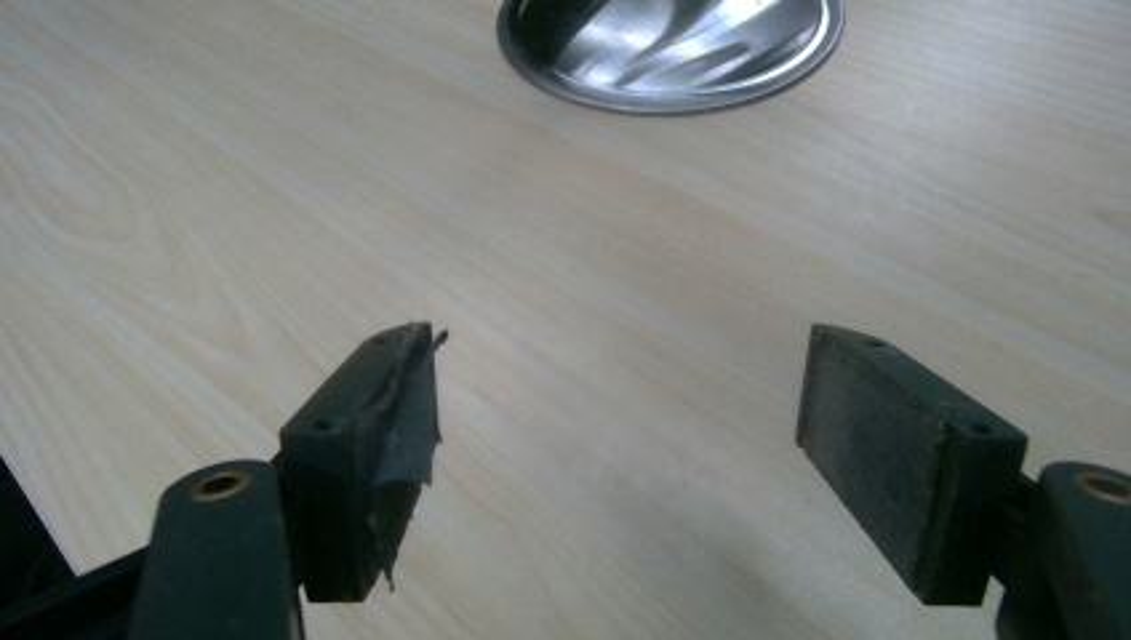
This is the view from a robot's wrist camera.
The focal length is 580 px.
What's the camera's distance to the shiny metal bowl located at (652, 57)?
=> 23.2 cm.
